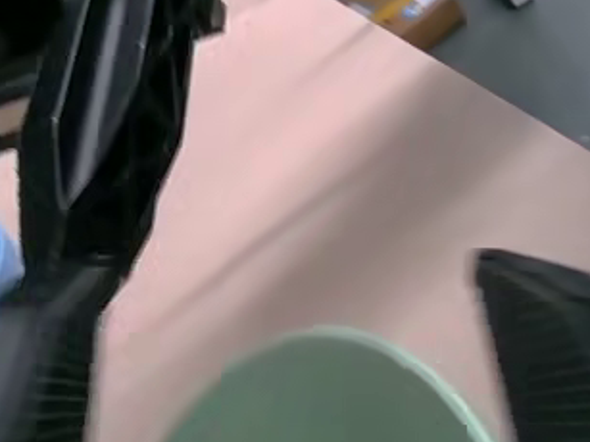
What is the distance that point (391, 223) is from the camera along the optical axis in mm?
326

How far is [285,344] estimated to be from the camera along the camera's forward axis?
0.177 m

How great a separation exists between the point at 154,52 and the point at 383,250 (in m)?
0.210

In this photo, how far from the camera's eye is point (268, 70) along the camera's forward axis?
458mm

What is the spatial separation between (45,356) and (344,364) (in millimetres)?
113

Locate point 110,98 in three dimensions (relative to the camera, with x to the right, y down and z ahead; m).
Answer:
(-0.028, -0.018, 0.113)

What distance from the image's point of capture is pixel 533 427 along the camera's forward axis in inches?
3.46

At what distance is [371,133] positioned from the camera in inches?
14.53

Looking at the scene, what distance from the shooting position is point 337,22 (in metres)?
0.447

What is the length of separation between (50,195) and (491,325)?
0.206 feet

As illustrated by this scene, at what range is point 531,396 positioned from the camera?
88 millimetres

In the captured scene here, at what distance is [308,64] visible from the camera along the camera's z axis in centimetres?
43.6

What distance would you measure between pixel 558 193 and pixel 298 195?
125mm

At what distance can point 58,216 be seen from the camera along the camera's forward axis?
10.6cm

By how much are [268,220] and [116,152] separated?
0.851ft

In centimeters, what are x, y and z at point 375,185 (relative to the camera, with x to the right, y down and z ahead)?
(3.5, -1.6, 34.6)

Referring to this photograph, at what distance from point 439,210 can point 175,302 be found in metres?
0.136

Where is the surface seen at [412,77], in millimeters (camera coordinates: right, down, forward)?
(56, -70, 380)
